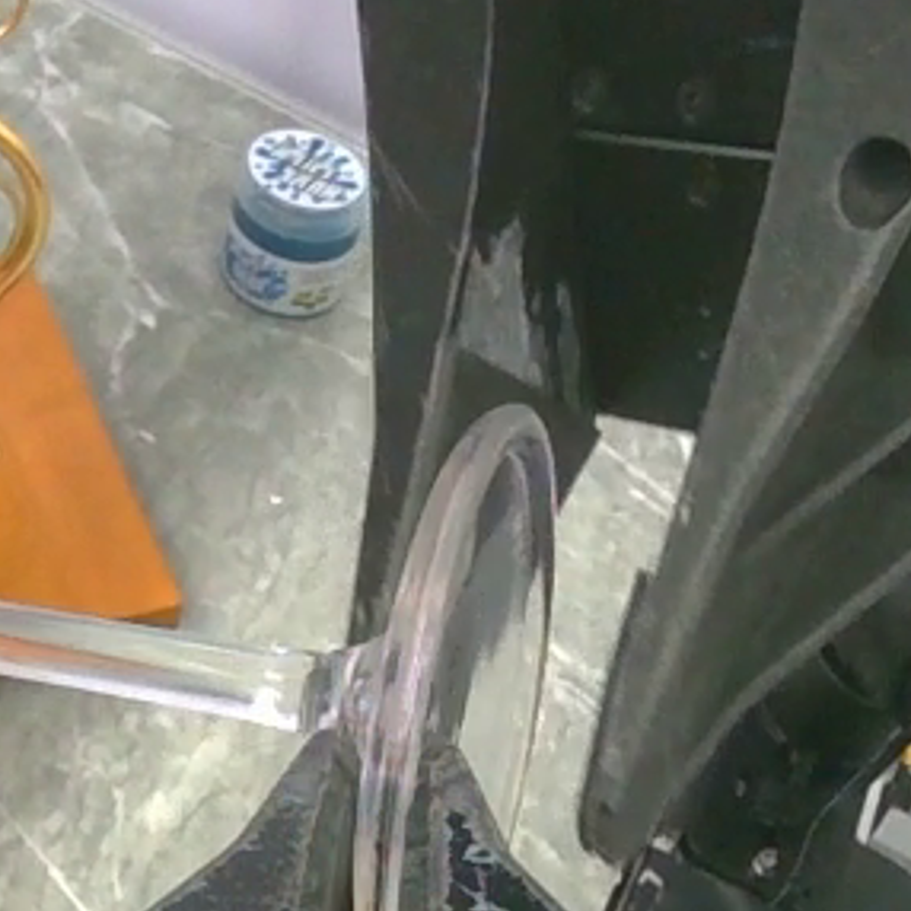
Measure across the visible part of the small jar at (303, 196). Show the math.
Real size: about 9.0 cm
Edge pixels: (280, 312), (316, 131)
Size in the image = sqrt((316 - 280)^2 + (312 - 131)^2) = 185 px
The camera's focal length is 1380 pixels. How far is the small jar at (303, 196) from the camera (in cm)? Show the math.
Distance = focal length * real size / size in the image = 1380 * 9.0 / 185 = 67.1 cm
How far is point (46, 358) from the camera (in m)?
0.623
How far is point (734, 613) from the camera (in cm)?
15.8
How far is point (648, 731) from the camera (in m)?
0.153
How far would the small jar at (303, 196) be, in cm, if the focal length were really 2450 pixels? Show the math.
Distance = focal length * real size / size in the image = 2450 * 9.0 / 185 = 119.2 cm
